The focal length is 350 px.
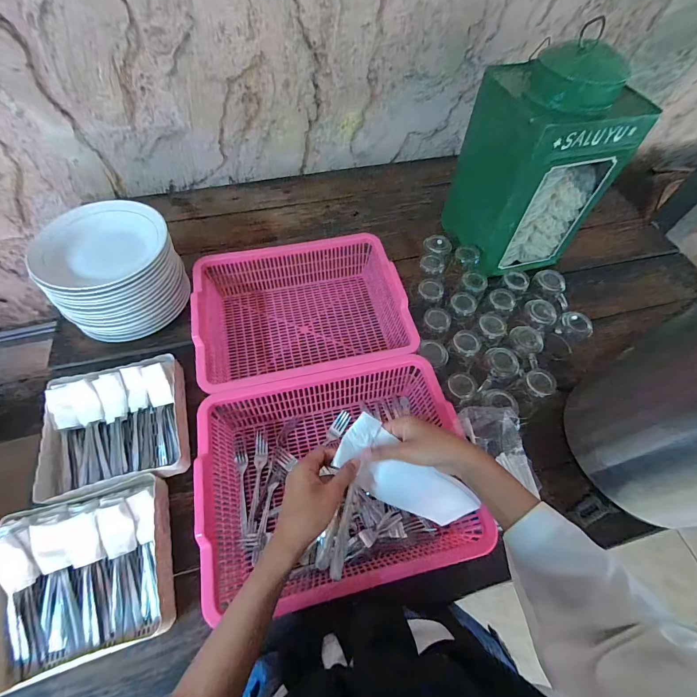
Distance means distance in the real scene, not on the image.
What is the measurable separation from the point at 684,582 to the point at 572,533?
1.331 m

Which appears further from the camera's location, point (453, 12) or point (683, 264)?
point (683, 264)

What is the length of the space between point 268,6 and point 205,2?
0.396 feet

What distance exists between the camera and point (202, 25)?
2.347 feet

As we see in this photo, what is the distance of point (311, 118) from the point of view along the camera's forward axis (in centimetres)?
93.9

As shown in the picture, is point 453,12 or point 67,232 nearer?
point 67,232

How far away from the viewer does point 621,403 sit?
468mm

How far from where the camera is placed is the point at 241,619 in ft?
0.988

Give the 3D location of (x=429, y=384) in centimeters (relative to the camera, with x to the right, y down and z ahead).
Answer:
(13.6, 6.1, 58.7)

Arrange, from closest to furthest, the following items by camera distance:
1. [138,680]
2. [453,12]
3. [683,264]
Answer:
[138,680]
[453,12]
[683,264]

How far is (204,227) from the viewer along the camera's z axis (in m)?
0.920

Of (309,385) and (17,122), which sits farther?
(17,122)

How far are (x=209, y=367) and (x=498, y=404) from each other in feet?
1.663

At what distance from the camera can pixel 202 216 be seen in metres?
0.937

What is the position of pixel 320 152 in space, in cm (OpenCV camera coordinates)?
(-8.4, -58.3, 103.8)

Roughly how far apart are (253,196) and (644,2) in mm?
1091

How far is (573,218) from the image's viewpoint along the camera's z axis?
2.445 ft

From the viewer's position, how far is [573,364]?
75.3cm

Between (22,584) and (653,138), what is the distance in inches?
81.98

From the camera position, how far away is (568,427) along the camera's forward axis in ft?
1.832

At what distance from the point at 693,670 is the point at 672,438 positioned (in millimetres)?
235

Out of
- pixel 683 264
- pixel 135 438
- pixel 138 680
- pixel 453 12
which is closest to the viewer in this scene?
pixel 138 680

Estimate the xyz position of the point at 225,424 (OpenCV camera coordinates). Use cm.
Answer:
(-21.3, 13.2, 60.2)
